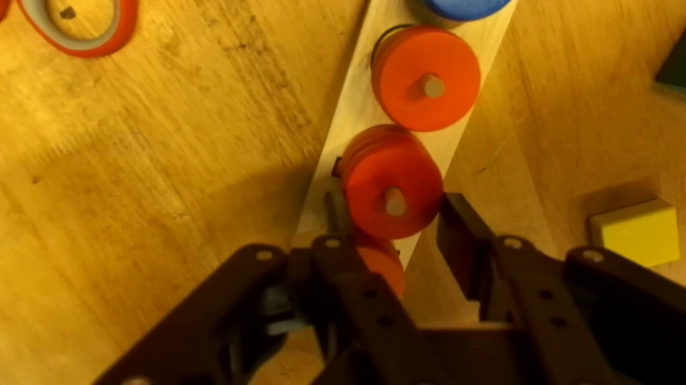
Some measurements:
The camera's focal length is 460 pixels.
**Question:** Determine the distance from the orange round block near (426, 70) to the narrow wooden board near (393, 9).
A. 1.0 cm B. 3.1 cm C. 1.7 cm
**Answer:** B

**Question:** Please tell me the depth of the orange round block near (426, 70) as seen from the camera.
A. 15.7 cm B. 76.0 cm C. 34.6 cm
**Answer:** A

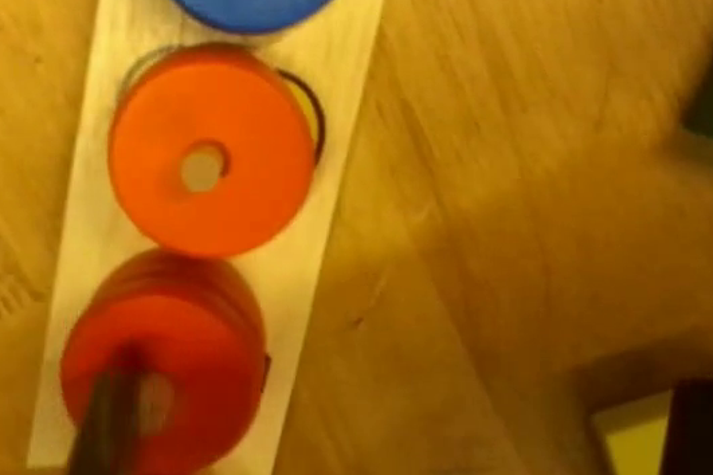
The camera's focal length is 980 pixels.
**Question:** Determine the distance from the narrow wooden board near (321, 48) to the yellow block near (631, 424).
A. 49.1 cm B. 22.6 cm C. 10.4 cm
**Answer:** C

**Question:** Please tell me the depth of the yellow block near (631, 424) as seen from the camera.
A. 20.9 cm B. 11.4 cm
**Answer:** A

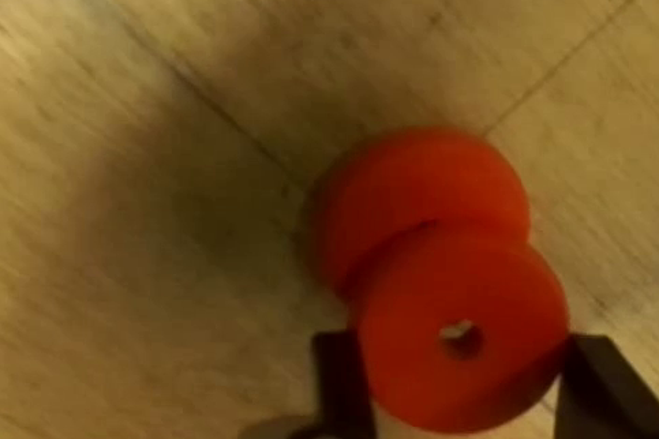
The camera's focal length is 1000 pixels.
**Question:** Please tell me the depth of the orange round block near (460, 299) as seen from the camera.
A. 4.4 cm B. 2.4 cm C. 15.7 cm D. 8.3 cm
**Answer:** C

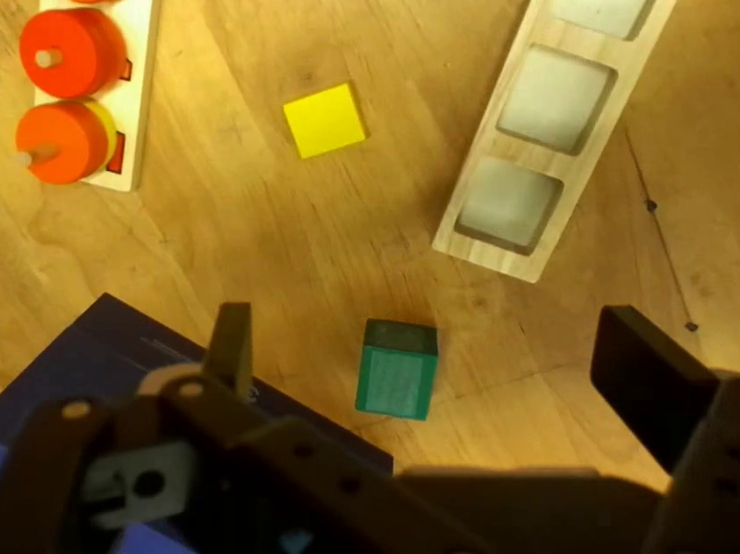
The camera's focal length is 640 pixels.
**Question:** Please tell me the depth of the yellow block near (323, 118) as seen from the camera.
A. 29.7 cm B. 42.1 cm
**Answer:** A

